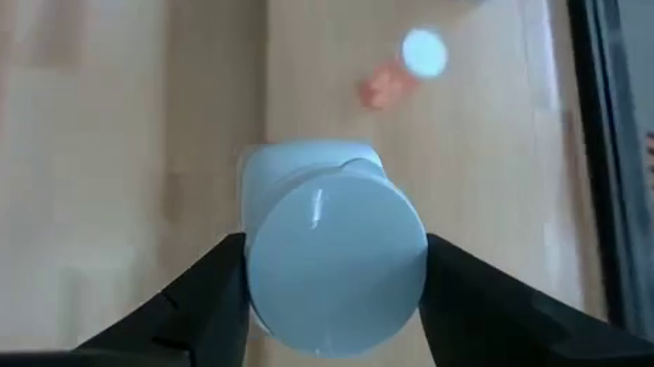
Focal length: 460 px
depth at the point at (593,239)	388 millimeters.
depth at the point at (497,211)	309 millimeters.
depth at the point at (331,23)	292 millimeters.
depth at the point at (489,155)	315 millimeters.
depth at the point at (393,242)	93 millimeters.
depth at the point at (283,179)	101 millimeters.
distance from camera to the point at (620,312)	372 millimeters.
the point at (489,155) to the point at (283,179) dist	244 millimeters.
